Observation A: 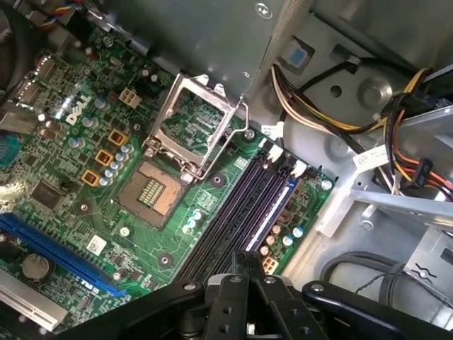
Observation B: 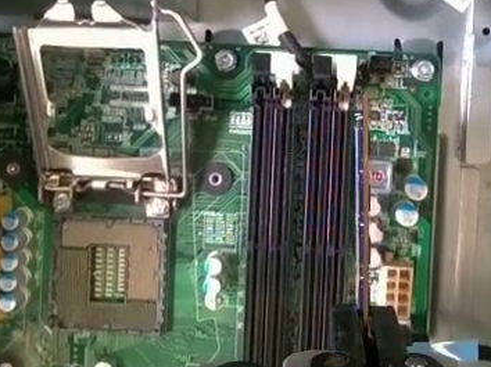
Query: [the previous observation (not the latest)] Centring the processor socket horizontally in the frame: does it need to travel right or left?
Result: right
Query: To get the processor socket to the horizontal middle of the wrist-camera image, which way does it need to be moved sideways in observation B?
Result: right
